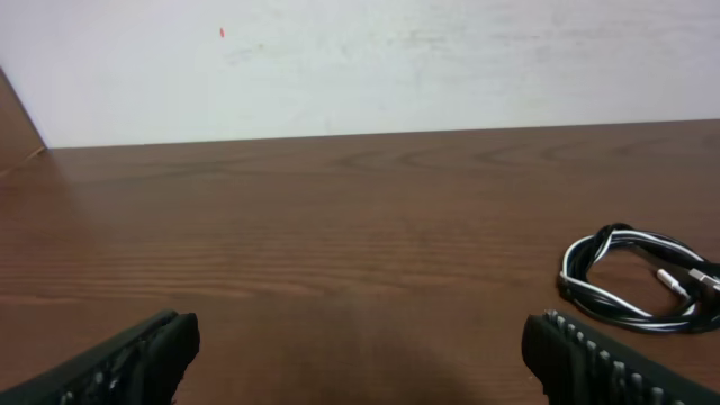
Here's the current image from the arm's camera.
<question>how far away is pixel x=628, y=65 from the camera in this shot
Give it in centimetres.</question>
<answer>roughly 54.8 cm</answer>
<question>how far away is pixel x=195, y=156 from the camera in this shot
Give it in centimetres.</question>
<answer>roughly 56.4 cm</answer>
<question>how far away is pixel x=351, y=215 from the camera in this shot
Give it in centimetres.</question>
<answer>roughly 41.6 cm</answer>
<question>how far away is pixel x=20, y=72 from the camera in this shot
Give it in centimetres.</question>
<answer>roughly 55.4 cm</answer>
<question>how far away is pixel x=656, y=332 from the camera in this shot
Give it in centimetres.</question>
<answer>roughly 27.0 cm</answer>
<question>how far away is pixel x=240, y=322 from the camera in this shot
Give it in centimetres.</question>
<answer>roughly 29.8 cm</answer>
